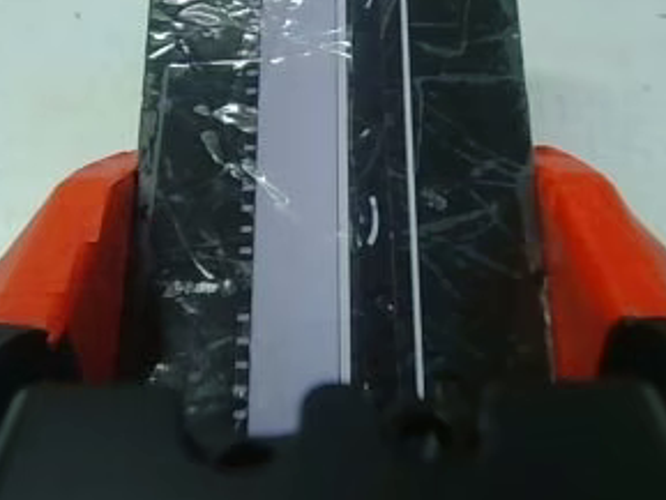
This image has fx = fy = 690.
Prompt: Which sits further from the lens, the spot at <26, 17> or the pale strip near <298, 180>?
Response: The spot at <26, 17>

Prompt: Range to the spot at <123, 339>, in cm? A rough figure will do.
Response: 10 cm

Prompt: Check which of the spot at <535, 360> and the spot at <47, 21> is farther from the camera.
Response: The spot at <47, 21>

Prompt: Distance, the spot at <47, 21> to the pale strip near <298, 180>, in cm? A rough figure will do.
Response: 10 cm

Prompt: What's the range from the camera to the spot at <360, 360>, in cm? A rough figure will do.
Response: 9 cm

Prompt: how far apart the spot at <270, 61> and the spot at <123, 339>
(Unit: cm) A rough figure will do.
Response: 5 cm

